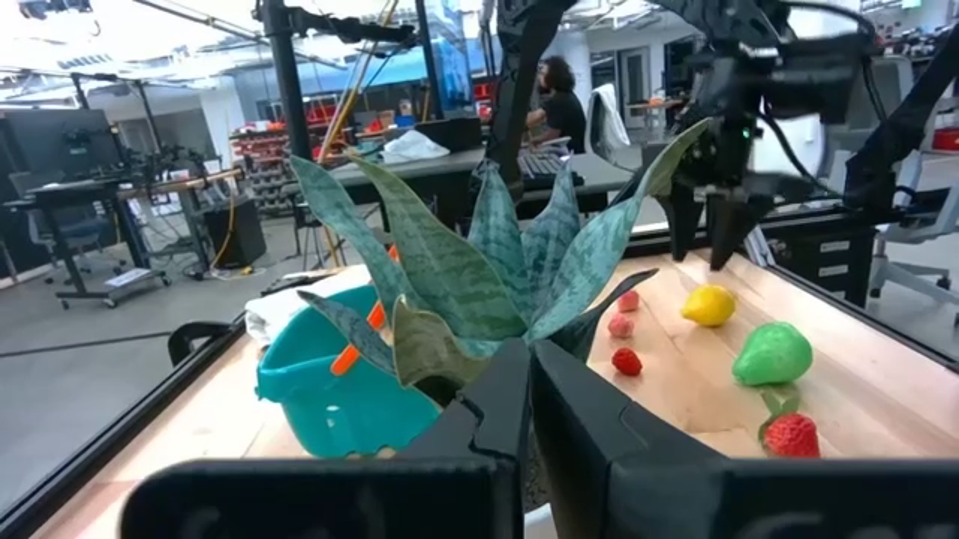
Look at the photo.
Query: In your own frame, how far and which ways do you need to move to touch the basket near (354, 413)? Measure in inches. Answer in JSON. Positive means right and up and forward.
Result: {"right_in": -4.3, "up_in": -6.8, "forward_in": 8.5}
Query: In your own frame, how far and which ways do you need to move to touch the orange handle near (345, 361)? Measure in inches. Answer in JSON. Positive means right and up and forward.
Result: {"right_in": -4.3, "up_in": -4.8, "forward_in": 8.3}
